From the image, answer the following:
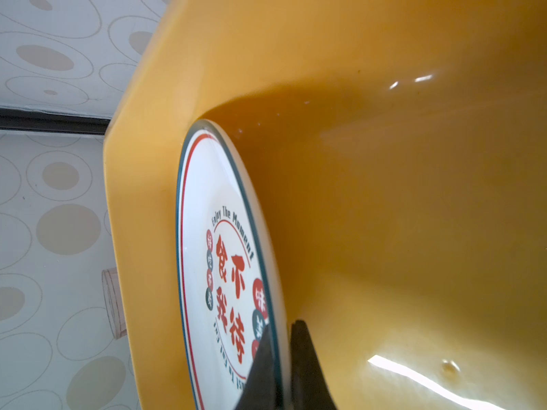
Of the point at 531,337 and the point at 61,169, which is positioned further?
the point at 61,169

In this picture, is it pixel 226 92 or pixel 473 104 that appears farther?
pixel 226 92

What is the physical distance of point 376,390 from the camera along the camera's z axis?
0.109 metres

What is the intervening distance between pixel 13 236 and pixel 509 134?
0.722m

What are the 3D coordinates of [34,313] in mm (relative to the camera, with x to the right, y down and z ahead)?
(-482, 205, 497)

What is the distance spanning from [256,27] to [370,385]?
0.151 m

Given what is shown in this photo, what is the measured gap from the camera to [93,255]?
56.3 cm

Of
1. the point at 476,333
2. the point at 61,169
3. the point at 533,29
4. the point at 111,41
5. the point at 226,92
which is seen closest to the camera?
the point at 533,29

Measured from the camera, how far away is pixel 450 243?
0.079m

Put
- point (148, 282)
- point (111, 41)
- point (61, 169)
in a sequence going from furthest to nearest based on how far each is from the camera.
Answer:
point (61, 169)
point (111, 41)
point (148, 282)

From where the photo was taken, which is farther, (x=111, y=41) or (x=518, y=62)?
(x=111, y=41)

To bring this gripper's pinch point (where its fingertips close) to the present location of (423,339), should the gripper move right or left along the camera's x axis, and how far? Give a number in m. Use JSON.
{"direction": "right", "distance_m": 0.056}

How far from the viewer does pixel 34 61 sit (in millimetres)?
355

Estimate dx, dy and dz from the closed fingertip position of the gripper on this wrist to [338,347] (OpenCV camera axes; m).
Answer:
(0.030, 0.020, 0.025)

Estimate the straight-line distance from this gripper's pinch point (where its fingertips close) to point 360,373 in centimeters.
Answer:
5.2

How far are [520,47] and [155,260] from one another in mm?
267

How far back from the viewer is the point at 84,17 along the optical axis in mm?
289

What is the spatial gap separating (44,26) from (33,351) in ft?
1.821

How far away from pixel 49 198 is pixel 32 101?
0.599 feet

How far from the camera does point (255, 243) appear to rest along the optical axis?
74mm

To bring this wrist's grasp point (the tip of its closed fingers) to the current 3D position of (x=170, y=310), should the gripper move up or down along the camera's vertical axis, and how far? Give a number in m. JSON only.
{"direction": "down", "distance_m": 0.050}

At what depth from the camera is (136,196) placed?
0.720ft

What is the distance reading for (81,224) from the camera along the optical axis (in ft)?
1.810

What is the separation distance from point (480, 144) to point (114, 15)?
39.2 cm

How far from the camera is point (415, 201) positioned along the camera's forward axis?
0.082 meters

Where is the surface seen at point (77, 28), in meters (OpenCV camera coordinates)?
(-0.247, -0.209, 0.305)

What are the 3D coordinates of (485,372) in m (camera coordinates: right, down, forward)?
(0.074, 0.055, 0.076)
